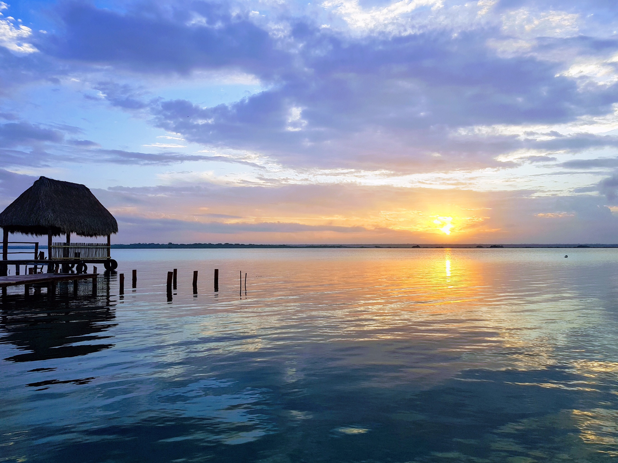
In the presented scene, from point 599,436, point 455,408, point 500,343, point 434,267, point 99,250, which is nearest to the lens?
point 599,436

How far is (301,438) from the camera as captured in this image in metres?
6.95

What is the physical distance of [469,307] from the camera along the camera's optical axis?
22781 millimetres

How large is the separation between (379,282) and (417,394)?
99.5ft

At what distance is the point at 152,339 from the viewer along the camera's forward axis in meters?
14.6

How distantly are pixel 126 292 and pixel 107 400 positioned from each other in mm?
23195

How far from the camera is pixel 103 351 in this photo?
12.7 metres

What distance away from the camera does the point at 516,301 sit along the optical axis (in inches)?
982

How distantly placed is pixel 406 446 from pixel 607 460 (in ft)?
9.54

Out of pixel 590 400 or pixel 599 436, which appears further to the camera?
pixel 590 400

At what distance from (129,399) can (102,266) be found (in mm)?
65041

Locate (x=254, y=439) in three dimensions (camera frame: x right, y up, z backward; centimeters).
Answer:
(-90, -343, -689)

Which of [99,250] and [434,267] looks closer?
[99,250]

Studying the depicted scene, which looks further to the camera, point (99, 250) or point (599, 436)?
point (99, 250)

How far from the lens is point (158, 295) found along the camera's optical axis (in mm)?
28562

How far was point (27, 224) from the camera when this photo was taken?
32.5 meters

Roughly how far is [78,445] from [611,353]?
13.9 m

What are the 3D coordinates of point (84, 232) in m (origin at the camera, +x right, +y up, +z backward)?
(-19.24, -0.06, -35.94)

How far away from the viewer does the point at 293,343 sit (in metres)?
13.9

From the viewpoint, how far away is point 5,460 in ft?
20.2

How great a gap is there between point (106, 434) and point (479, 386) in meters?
7.68

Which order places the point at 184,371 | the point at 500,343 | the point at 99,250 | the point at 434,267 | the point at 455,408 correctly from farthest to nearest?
the point at 434,267
the point at 99,250
the point at 500,343
the point at 184,371
the point at 455,408

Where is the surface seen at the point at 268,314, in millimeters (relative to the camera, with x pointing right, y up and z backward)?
(-1954, -4021, -20250)
